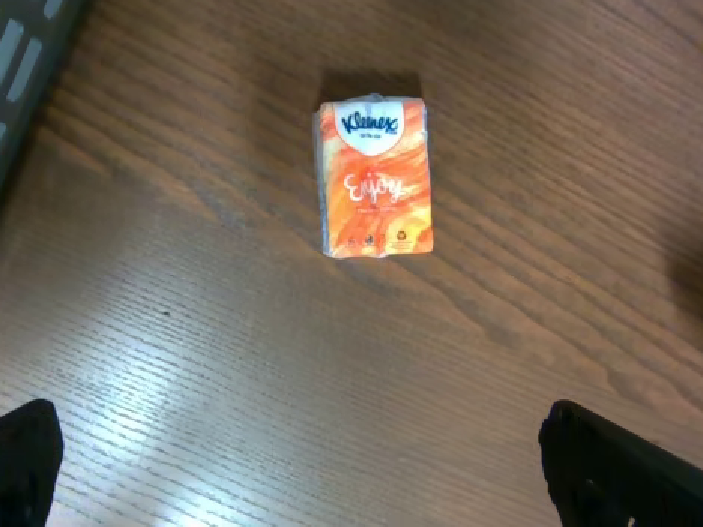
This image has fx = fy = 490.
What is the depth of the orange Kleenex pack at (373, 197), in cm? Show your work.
Physical span: about 7.5 cm
Edges: (368, 96), (377, 255)
Apparent span = sqrt((377 - 368)^2 + (255 - 96)^2) = 159 px
Depth = focal length * physical span / apparent span = 490 * 7.5 / 159 = 23.1 cm
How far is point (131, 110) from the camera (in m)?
0.246
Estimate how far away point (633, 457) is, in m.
0.069
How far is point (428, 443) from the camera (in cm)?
27.7
